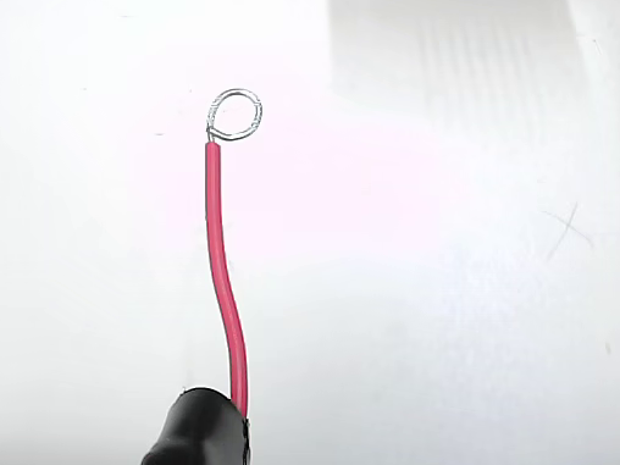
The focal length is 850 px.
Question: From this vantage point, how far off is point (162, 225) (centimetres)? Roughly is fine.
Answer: 26cm

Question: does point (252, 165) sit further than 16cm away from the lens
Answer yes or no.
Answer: yes

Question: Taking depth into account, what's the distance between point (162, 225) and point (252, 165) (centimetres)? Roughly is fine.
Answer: 3cm

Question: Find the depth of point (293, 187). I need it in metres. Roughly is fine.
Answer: 0.26m

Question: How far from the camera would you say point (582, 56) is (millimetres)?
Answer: 279mm

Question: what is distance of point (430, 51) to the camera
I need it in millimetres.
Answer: 281mm

